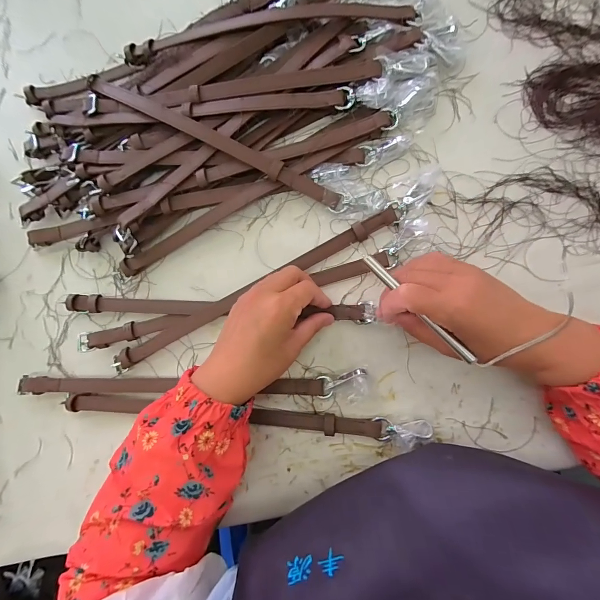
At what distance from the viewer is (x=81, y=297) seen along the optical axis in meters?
0.361

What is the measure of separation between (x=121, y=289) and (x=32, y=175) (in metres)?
0.174

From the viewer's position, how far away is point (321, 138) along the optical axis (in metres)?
0.334

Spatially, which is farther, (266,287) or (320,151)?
(320,151)

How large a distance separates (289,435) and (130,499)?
5.68 inches

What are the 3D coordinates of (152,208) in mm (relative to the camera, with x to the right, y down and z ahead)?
(-157, -98, 340)

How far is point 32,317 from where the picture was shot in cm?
38.0

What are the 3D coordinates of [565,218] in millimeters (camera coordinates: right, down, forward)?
(255, -78, 307)

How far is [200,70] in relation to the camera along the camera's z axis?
0.356 metres

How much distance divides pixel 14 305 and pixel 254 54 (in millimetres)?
406

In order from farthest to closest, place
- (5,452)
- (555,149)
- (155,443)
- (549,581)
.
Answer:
(5,452), (555,149), (155,443), (549,581)

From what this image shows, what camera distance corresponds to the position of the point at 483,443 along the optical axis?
0.299 metres

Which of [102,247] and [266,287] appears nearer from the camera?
[266,287]

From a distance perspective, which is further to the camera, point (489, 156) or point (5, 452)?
point (5, 452)

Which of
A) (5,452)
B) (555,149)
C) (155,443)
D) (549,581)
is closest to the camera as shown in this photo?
(549,581)

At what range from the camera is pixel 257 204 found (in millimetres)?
356

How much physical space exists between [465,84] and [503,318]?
0.251 meters

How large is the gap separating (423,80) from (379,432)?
345 mm

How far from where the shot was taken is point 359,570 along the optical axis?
20.3 cm

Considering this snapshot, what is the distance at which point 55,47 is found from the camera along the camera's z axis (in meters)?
0.407

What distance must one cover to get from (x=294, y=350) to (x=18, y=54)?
53.1cm

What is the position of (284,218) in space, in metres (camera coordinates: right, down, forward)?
(-0.017, -0.090, 0.352)

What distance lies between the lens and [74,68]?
40.2 cm
